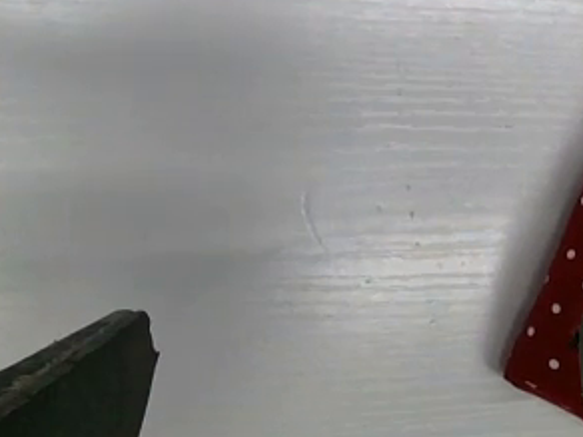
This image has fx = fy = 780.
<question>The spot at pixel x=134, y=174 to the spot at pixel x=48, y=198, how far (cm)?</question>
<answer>2 centimeters</answer>
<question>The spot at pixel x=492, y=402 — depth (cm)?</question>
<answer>25 centimeters</answer>
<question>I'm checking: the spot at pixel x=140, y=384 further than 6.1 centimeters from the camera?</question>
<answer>Yes</answer>
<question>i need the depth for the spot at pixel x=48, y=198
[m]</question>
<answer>0.21 meters</answer>
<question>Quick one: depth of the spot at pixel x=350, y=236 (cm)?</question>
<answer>22 centimeters</answer>
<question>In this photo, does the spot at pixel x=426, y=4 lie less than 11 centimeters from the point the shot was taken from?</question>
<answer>No</answer>
